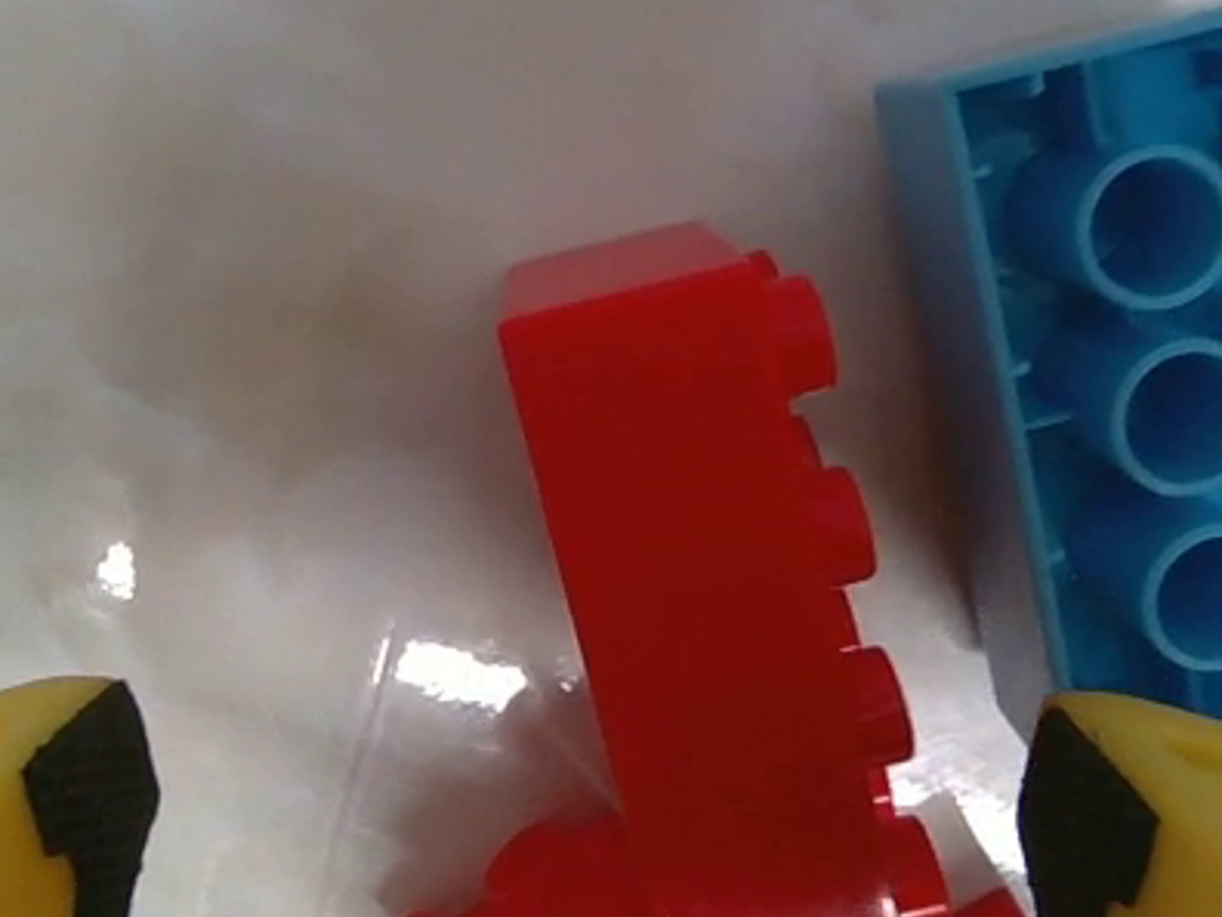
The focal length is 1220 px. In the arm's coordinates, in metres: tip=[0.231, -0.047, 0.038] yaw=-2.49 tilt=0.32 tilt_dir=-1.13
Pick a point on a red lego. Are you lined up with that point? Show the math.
Red lego: pixel (702, 600)
Spot straight below the gripper: (582, 746)
Offset right in the image ≈ 0.009 m
Offset up in the image ≈ 0.012 m
Image right, in the arm's axes = (cos(yaw), sin(yaw)) = (cos(-2.49), sin(-2.49)) = (-0.795, -0.606)
Image up, in the arm's axes = (-sin(yaw), cos(yaw)) = (0.606, -0.795)
Move = offset right × image right + offset up × image up = 0.009 × (-0.795, -0.606) + 0.012 × (0.606, -0.795) = (0.000, -0.015) m
Goal = tip + move = (0.231, -0.047) + (0.000, -0.015) = (0.231, -0.062) m
Length of the move = √(0.000² + (-0.015)²) = 0.015 m
Lined up (within 0.02 m)? 0.015 < 0.02, so yes
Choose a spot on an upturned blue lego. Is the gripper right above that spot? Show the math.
Upturned blue lego: pixel (1177, 387)
Spot straight below the gripper: (582, 746)
Offset right in the image ≈ 0.051 m
Offset up in the image ≈ 0.025 m
Image right, in the arm's axes = (cos(yaw), sin(yaw)) = (cos(-2.49), sin(-2.49)) = (-0.795, -0.606)
Image up, in the arm's axes = (-sin(yaw), cos(yaw)) = (0.606, -0.795)
Move = offset right × image right + offset up × image up = 0.051 × (-0.795, -0.606) + 0.025 × (0.606, -0.795) = (-0.025, -0.051) m
Goal = tip + move = (0.231, -0.047) + (-0.025, -0.051) = (0.206, -0.098) m
Length of the move = √((-0.025)² + (-0.051)²) = 0.057 m
Lined up (within 0.02 m)? 0.057 ≥ 0.02, so no
